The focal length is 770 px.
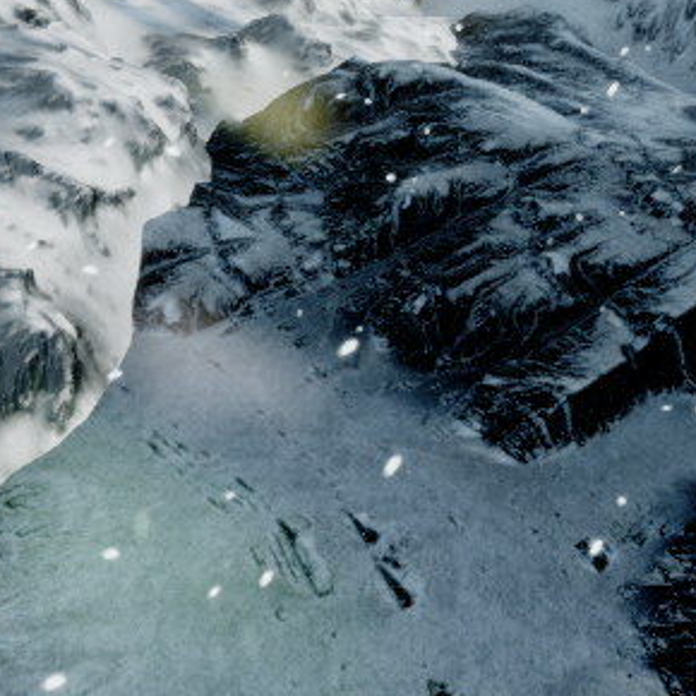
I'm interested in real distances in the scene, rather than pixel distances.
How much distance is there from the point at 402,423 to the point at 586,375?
129 centimetres

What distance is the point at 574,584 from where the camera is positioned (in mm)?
4595

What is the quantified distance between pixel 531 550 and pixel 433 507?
56 cm

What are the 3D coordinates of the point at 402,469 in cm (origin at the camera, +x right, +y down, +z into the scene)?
(29, 68, 485)

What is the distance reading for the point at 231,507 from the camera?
433 cm

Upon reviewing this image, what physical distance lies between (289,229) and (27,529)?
3182mm

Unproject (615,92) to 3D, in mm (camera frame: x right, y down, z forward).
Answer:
(4616, -4523, 13584)

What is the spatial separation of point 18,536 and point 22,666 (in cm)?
63

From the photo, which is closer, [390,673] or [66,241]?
[390,673]

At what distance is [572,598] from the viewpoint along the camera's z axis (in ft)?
14.9

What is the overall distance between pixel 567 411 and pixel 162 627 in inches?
109

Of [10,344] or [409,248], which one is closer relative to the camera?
[10,344]

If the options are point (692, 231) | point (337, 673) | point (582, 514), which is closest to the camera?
point (337, 673)

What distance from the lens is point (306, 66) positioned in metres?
9.14

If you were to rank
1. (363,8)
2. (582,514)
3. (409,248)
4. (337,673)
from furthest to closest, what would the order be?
1. (363,8)
2. (409,248)
3. (582,514)
4. (337,673)

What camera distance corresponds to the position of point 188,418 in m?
4.74

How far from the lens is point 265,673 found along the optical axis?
12.4 ft

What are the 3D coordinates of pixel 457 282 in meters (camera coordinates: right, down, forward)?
(0.78, -0.52, 5.81)

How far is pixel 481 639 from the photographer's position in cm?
422

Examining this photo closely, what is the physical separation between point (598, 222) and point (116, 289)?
398 centimetres

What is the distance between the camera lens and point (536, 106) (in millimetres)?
8419

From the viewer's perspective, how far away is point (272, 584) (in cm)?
410
